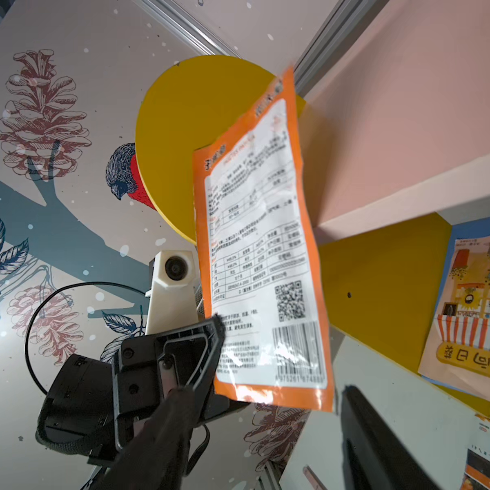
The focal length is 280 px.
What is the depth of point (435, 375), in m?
0.306
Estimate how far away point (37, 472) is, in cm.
56.0
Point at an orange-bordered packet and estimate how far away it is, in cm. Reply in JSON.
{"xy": [259, 259], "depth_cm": 15.5}
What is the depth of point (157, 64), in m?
0.607
